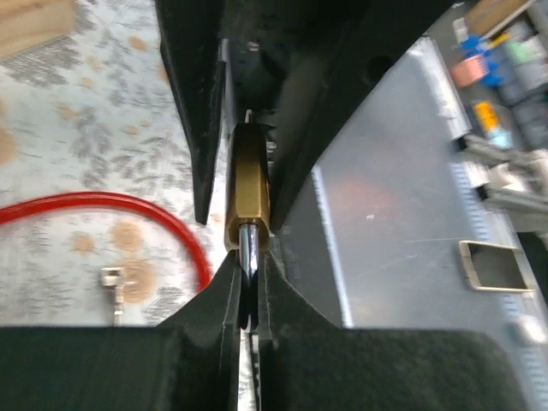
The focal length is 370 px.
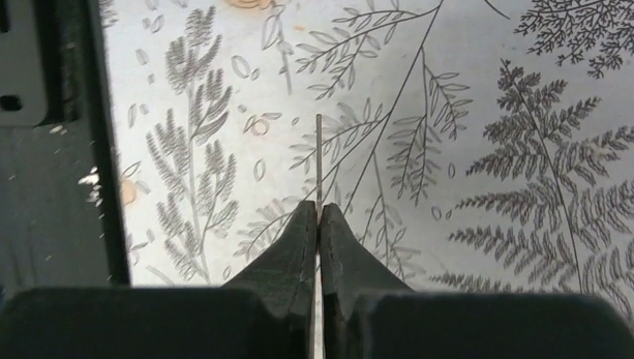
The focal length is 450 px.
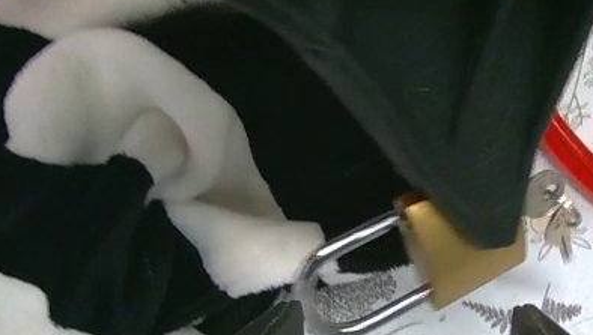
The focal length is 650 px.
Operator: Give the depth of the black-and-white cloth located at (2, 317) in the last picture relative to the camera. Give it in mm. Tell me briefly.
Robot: Somewhere near 236 mm.
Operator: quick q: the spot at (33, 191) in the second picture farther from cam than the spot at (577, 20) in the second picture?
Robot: yes
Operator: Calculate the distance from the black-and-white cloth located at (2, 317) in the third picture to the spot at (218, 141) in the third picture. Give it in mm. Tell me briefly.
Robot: Estimated: 94 mm.
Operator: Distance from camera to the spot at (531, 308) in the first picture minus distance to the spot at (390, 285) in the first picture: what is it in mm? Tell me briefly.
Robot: by 161 mm
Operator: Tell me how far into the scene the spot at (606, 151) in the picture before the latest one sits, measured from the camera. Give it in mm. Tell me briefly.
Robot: Depth: 147 mm.
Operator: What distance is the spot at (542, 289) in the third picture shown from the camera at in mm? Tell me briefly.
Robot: Maybe 254 mm.
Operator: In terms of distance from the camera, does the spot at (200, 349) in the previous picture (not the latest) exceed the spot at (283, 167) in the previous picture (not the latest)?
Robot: no
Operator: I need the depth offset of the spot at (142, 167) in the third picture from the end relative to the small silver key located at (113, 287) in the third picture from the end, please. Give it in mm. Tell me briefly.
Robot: 64 mm behind.
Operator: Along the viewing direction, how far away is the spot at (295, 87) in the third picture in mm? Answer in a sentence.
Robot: The depth is 251 mm.
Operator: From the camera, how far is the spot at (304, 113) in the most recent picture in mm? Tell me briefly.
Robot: About 253 mm.
